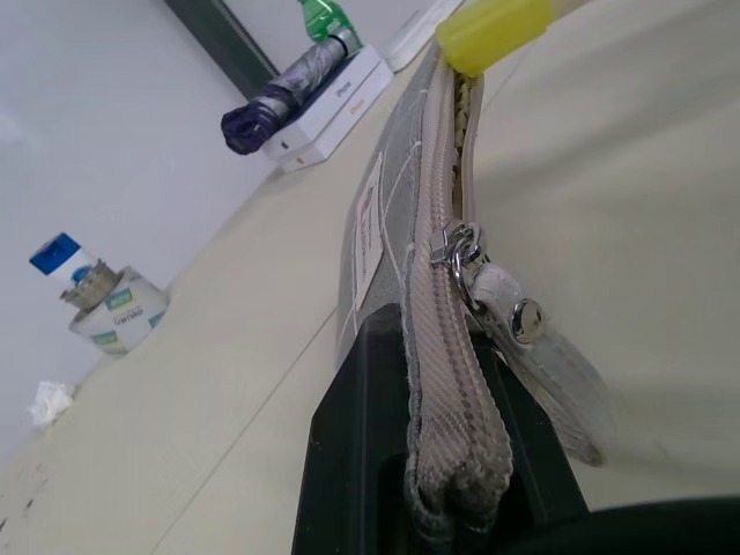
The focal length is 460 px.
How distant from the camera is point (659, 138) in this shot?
0.664 ft

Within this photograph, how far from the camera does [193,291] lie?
505 mm

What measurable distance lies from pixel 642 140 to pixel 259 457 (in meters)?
0.24

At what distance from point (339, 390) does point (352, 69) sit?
0.56m

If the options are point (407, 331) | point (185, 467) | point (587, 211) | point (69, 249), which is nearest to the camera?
point (407, 331)

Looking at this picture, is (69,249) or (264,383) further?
(69,249)

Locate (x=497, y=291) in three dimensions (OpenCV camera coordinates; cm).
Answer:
(2.0, 0.2, 7.1)

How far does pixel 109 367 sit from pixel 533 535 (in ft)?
1.83

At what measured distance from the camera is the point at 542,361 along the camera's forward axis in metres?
0.08

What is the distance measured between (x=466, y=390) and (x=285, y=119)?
533 millimetres

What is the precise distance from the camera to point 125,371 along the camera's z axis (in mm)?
464

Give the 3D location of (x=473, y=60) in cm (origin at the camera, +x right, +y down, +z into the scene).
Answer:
(2.7, -5.6, 11.4)

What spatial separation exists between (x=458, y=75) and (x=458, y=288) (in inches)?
2.73

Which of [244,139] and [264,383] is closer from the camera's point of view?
[264,383]

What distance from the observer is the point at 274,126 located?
531mm

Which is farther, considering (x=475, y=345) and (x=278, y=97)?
(x=278, y=97)

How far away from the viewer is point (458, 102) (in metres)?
0.11

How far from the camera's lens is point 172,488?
0.861 feet

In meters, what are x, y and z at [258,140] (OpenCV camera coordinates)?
(-0.126, -0.163, 0.525)

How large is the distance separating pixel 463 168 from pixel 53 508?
412 millimetres

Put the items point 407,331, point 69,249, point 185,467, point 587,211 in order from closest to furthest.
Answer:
point 407,331 → point 587,211 → point 185,467 → point 69,249

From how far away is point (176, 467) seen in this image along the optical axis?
276mm

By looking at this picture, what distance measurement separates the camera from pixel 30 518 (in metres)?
0.36
